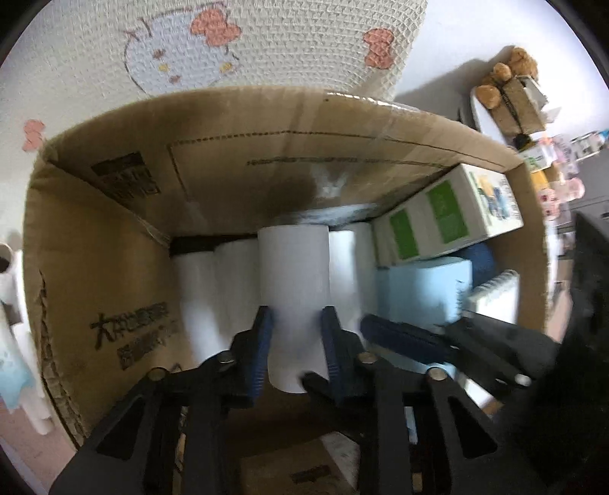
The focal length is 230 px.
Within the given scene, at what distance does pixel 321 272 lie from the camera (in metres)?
0.123

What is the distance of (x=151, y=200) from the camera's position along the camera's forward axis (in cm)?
8.8

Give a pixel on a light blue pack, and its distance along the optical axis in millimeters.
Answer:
[423, 289], 133 millimeters

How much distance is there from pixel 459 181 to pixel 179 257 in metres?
0.207

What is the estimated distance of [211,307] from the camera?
0.588 ft

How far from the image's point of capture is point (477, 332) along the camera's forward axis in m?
0.102

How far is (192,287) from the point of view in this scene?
17.1 centimetres

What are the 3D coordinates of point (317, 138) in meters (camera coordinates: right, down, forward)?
(0.006, -0.041, 0.078)

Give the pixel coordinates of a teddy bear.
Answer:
(509, 72)

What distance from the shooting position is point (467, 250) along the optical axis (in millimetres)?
149

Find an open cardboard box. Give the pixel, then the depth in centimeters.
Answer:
[228, 159], 7.8 centimeters

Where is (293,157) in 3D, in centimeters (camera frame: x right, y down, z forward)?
(-0.3, -3.7, 8.7)

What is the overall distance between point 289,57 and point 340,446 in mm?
369

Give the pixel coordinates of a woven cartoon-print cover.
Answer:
(228, 45)

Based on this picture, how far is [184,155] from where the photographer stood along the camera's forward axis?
2.63 inches

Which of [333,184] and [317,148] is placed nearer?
[317,148]

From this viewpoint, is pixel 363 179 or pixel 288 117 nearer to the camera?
pixel 288 117

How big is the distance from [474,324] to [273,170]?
14.2 centimetres

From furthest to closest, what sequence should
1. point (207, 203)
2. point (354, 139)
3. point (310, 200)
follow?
point (310, 200) > point (207, 203) > point (354, 139)

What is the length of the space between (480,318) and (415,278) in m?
0.053

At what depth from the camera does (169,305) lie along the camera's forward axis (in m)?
0.137

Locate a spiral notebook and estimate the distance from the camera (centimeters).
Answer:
(495, 297), 12.8 centimeters
